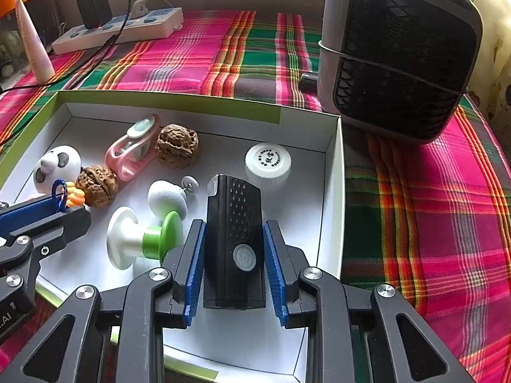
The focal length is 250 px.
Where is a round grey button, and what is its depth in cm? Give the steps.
Position in the image: (244, 253)
Endpoints: (244, 243), (244, 271)
Span in pixels = 271 - 243 = 28 px
Physical span ≈ 1.2 cm
Depth = focal length · physical span / span in pixels = 250 · 1.2 / 28 = 10.7 cm
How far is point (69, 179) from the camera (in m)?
0.150
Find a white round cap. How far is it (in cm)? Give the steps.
Position in the image: (268, 163)
Endpoints: (245, 166), (290, 166)
Span in pixels = 290 - 245 = 45 px
Physical span ≈ 2.6 cm
Depth = focal length · physical span / span in pixels = 250 · 2.6 / 45 = 14.4 cm
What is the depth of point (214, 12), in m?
0.365
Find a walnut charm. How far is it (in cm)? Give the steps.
Position in the image: (177, 145)
Endpoints: (157, 141), (198, 154)
Span in pixels = √((198 - 157)² + (154 - 141)²) = 43 px
Physical span ≈ 2.7 cm
Depth = focal length · physical span / span in pixels = 250 · 2.7 / 43 = 15.7 cm
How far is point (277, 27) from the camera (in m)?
0.313
